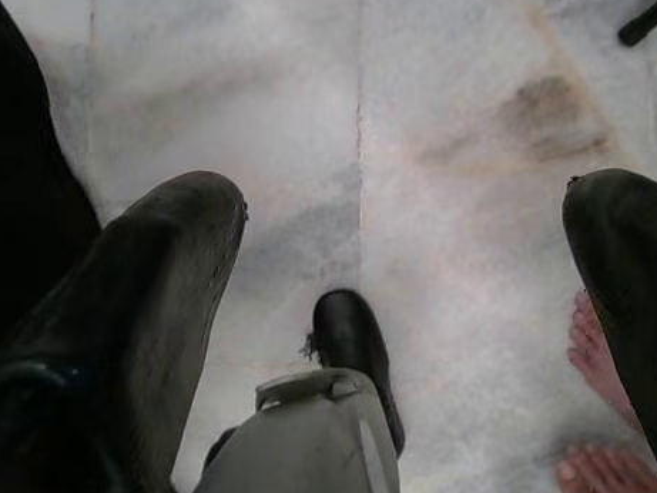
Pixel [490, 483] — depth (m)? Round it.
Around 0.62 metres.
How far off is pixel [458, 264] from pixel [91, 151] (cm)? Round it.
~43 centimetres
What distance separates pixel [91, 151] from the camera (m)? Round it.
About 0.65 metres.
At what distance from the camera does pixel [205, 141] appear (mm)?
It's 634 millimetres away.
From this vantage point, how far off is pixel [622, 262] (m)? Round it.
0.08 metres, roughly.
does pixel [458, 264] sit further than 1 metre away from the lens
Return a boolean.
false
